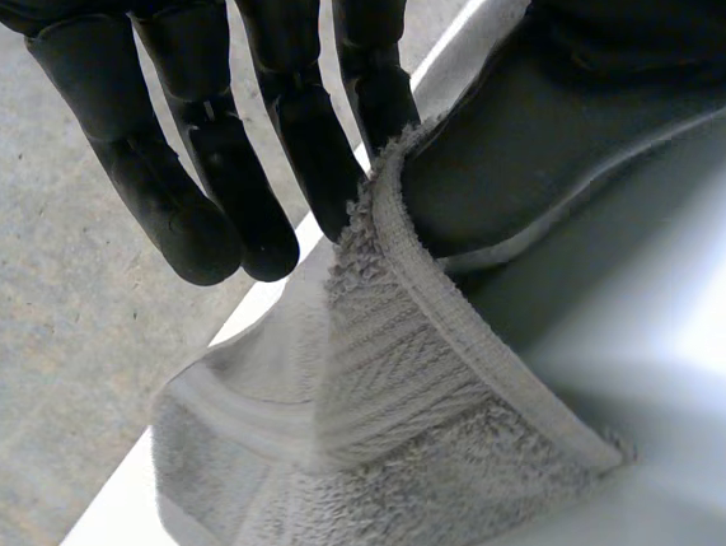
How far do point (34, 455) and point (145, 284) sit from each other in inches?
9.37

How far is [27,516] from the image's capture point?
22.17 inches

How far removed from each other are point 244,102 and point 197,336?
0.338 m

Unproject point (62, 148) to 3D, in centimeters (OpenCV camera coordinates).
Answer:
(-36.8, -15.3, 60.0)

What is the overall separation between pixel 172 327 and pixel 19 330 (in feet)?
0.566

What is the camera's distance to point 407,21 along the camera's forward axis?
33.59 inches

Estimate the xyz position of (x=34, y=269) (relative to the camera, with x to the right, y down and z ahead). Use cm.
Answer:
(-39.2, -0.5, 58.0)

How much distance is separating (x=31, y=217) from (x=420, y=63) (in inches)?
25.09

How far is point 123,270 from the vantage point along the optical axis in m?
0.626

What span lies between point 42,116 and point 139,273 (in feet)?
0.715

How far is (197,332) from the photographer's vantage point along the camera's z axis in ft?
2.186

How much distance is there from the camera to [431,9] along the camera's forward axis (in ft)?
2.883

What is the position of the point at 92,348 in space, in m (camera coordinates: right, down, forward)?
(-0.337, 0.093, 0.604)

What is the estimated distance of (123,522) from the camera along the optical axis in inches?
17.40

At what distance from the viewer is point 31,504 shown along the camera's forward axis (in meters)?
0.565

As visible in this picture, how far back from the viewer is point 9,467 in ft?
1.827

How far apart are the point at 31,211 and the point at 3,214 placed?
2.8 cm

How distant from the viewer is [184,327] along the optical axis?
0.659 m
